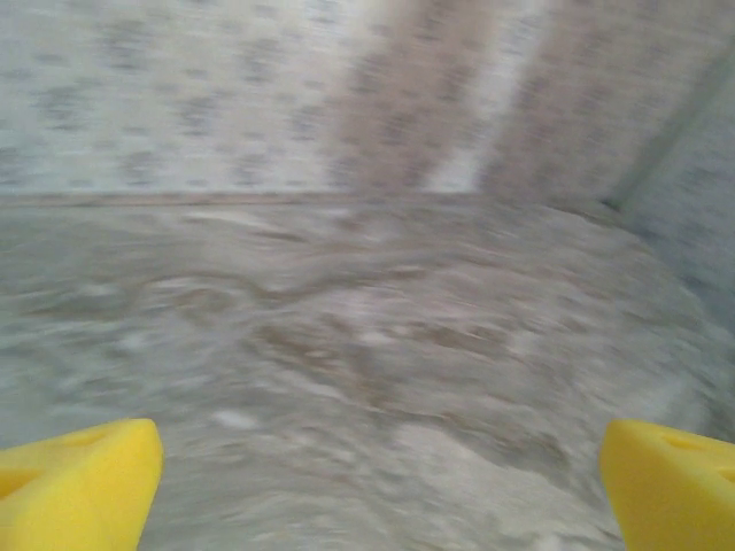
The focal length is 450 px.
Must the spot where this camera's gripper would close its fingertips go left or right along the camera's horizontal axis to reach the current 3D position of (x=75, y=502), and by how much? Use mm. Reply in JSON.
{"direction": "left", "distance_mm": 48}

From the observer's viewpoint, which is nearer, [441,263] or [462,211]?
[441,263]

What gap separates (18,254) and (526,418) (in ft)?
1.64

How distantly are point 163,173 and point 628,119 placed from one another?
2.179 ft

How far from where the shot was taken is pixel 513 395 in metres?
0.45

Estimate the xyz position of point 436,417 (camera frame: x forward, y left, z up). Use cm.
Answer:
(41.1, -5.8, -12.9)

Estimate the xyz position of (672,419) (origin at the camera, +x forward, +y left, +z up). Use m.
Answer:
(0.484, -0.325, -0.156)

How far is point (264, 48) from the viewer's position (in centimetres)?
43.1

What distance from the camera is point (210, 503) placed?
31.5 cm

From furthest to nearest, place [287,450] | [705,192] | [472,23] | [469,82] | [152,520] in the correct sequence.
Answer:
1. [705,192]
2. [469,82]
3. [472,23]
4. [287,450]
5. [152,520]

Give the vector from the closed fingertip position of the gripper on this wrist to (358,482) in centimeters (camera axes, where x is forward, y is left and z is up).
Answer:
(25.9, 1.2, -12.7)

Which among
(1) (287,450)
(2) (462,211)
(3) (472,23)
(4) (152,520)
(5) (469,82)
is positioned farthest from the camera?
(2) (462,211)

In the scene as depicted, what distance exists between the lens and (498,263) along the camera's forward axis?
23.19 inches

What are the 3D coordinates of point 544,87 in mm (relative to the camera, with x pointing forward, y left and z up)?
(585, -224, 246)

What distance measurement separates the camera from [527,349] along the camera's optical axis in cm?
49.8

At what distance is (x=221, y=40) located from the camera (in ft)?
1.36

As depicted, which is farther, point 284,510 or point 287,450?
point 287,450

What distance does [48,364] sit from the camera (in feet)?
1.15

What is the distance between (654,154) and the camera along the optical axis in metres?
0.75

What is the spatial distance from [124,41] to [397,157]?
1.063 feet

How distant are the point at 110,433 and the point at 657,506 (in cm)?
9.7

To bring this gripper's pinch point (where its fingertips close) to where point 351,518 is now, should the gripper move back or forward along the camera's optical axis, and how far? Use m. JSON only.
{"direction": "forward", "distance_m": 0.241}

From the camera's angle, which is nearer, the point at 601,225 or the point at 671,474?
the point at 671,474

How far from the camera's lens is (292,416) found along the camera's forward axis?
0.37 m

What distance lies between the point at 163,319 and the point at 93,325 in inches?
2.17

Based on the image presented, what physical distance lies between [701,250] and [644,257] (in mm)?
106

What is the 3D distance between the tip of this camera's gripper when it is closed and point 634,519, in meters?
0.05
